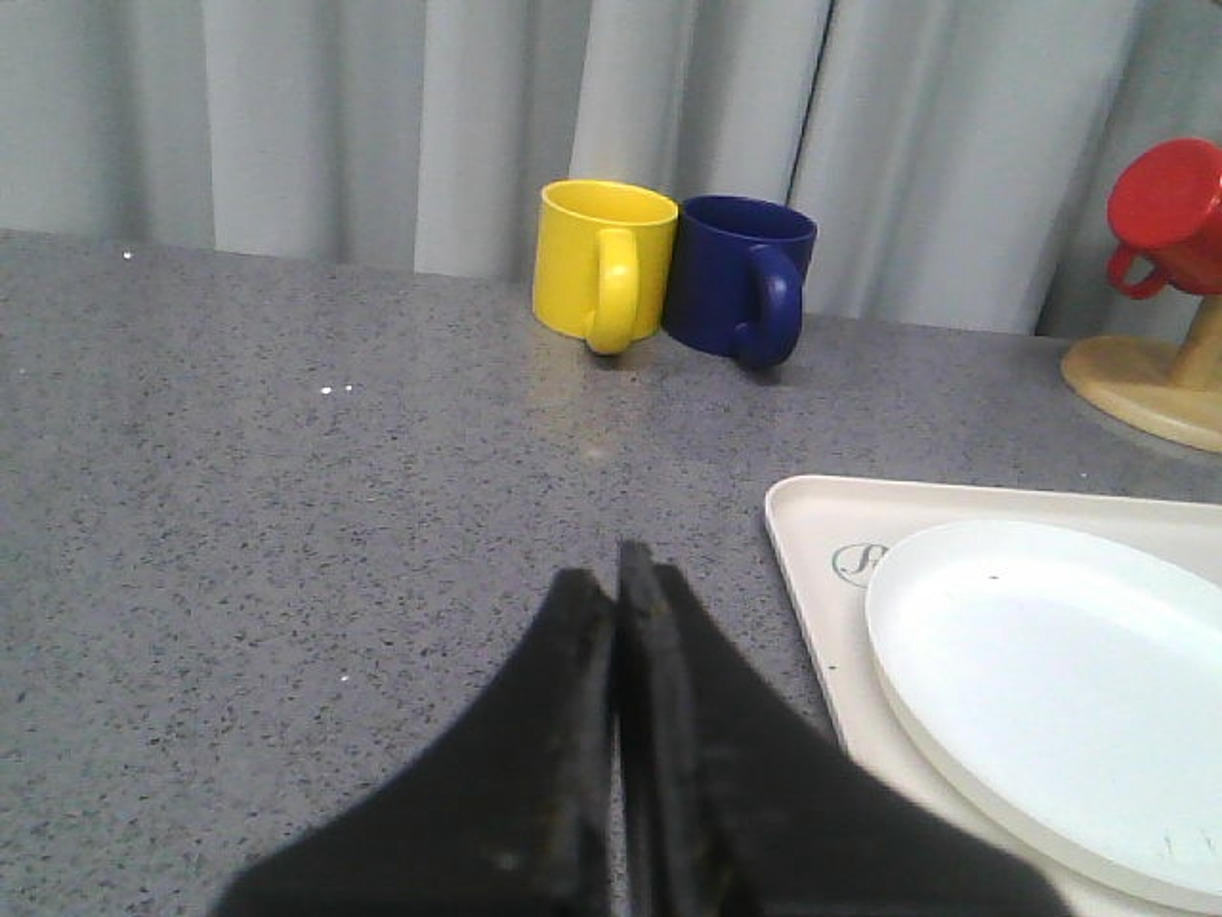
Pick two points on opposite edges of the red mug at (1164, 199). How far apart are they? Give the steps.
Physical span ≈ 8.0 cm
Edge pixels: (1164, 142), (1164, 283)
Span in pixels = 283 − 142 = 141 px
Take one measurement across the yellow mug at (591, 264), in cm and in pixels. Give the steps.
Physical span ≈ 8.4 cm
Edge pixels: (536, 258), (667, 274)
Span in pixels = √((667 − 536)² + (274 − 258)²) = 132 px
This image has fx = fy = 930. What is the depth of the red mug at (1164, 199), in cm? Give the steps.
Distance from the camera = focal length × physical span / span in pixels = 930 × 8.0 / 141 = 52.8 cm
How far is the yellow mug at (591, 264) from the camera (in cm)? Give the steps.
Distance from the camera = focal length × physical span / span in pixels = 930 × 8.4 / 132 = 59.2 cm
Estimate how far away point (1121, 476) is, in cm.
52.8
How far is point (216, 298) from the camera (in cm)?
58.2
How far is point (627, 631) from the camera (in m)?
0.109
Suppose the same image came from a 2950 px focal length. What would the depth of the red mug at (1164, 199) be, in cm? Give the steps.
Distance from the camera = focal length × physical span / span in pixels = 2950 × 8.0 / 141 = 167.4 cm
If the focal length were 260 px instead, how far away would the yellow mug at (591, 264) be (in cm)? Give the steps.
Distance from the camera = focal length × physical span / span in pixels = 260 × 8.4 / 132 = 16.5 cm
